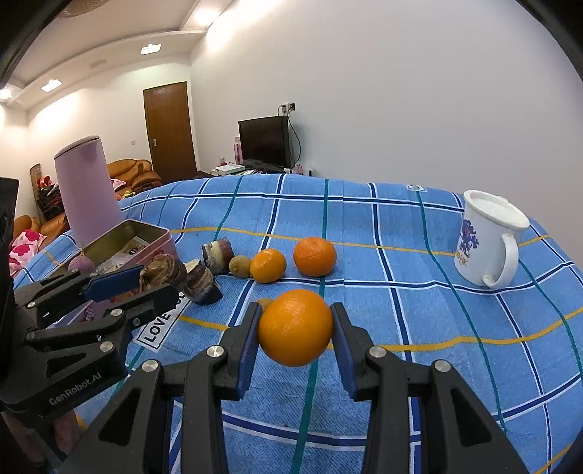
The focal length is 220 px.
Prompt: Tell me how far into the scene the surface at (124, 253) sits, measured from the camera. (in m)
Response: Close to 0.297 m.

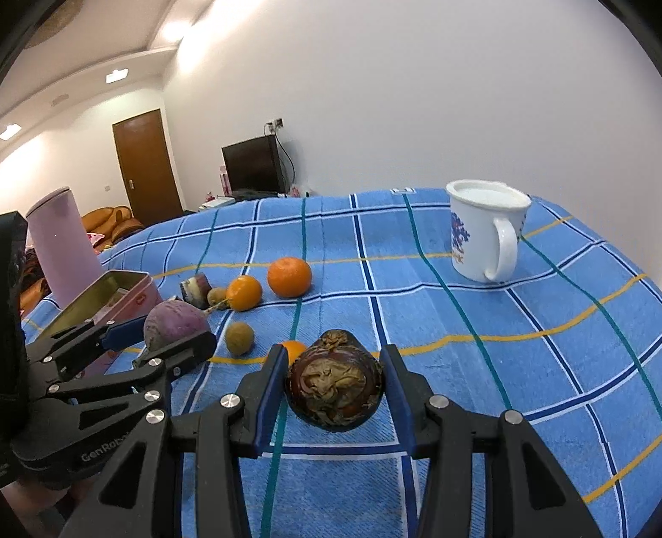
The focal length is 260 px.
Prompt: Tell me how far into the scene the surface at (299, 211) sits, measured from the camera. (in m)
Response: Close to 0.377 m.

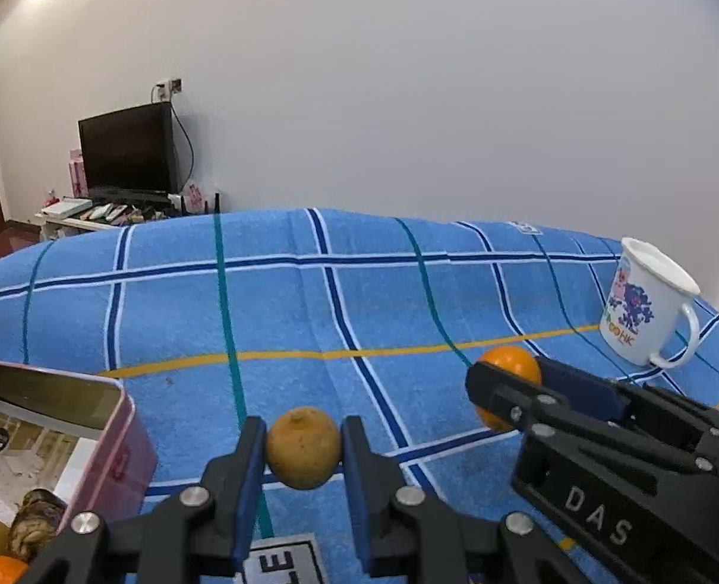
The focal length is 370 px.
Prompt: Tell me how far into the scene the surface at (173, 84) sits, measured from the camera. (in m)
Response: Close to 1.315 m.

